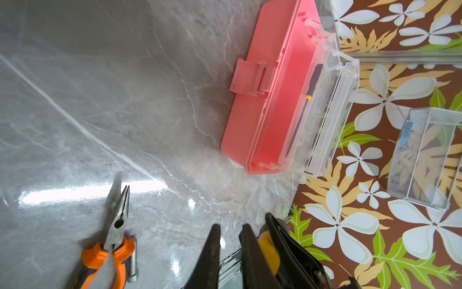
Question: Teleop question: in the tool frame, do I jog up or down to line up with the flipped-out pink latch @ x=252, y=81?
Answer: Go up.

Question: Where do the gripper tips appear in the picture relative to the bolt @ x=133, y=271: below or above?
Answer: The gripper tips appear above the bolt @ x=133, y=271 in the picture.

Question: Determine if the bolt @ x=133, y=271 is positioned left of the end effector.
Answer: Yes.

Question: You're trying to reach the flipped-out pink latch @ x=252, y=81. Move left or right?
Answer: Hmm, right.

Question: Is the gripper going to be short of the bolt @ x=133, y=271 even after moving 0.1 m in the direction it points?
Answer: No.

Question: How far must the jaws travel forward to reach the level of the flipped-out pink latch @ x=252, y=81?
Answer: Roughly 19.8 cm ahead of the tips.

